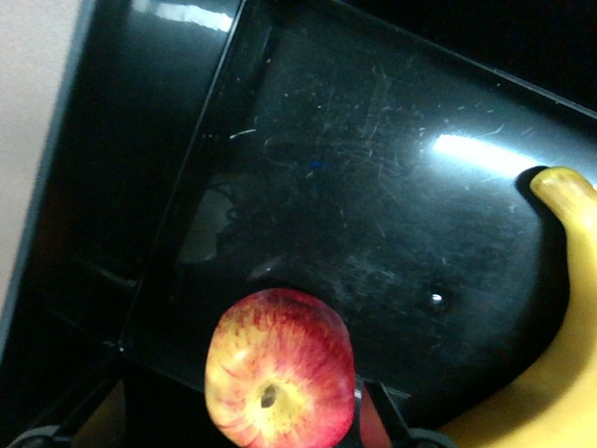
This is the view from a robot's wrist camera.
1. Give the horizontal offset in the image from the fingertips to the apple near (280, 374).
Best guess: 0.015m to the right.
